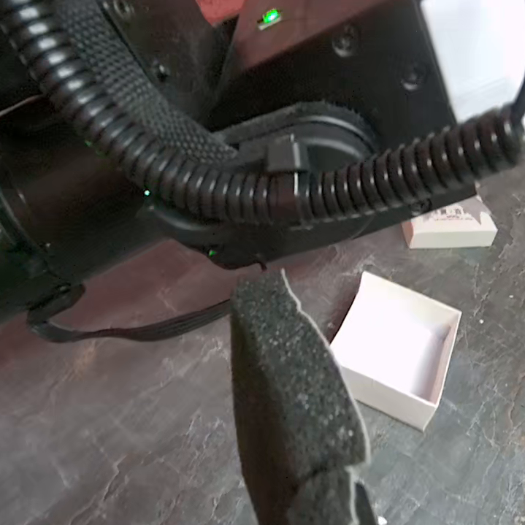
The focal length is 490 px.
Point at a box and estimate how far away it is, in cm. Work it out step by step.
Pixel: (392, 346)
Endpoints: (370, 406), (419, 293)
Span in pixels = sqrt((419 - 370)^2 + (406 - 293)^2) = 123 px
Physical span: about 7.8 cm
Depth = focal length * physical span / span in pixels = 490 * 7.8 / 123 = 31.1 cm
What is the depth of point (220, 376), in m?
0.32
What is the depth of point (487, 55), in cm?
11.1
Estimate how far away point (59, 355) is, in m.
0.32
